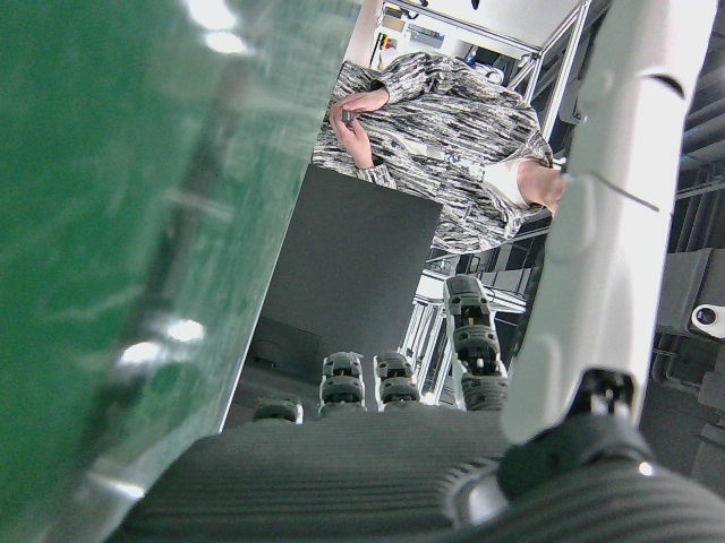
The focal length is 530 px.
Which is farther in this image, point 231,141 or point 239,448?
point 231,141

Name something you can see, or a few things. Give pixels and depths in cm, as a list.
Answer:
- person (432, 126): 129.5 cm

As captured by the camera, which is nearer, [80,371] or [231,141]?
[80,371]

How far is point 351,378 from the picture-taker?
216 mm

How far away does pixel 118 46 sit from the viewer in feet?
0.219

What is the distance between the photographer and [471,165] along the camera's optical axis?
132.7 cm

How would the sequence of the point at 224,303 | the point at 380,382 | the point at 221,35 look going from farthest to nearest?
1. the point at 380,382
2. the point at 224,303
3. the point at 221,35

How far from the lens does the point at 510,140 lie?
1.341 meters

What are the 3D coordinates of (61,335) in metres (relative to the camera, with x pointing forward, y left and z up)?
(0.077, 0.044, -0.009)

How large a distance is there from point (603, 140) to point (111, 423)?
108 mm

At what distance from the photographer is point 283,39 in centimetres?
15.0

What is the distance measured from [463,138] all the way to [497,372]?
3.966 feet

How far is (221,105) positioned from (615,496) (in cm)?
10.2

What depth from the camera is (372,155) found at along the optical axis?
4.203ft

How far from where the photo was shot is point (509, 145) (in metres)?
1.341

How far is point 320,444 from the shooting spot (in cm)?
9.1

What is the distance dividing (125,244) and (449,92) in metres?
1.320

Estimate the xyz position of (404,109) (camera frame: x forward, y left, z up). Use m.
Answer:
(1.277, -0.099, 0.405)
